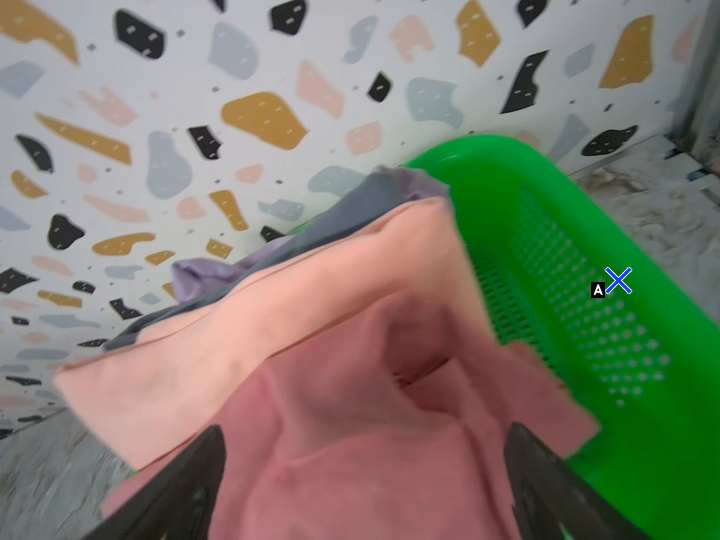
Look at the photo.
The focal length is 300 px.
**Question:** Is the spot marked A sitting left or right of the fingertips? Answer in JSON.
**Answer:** {"result": "right"}

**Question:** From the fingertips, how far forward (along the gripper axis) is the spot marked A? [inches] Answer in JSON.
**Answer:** {"result_in": 2.7}

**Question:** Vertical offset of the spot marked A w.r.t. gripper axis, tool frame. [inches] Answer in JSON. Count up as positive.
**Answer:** {"up_in": 0.5}

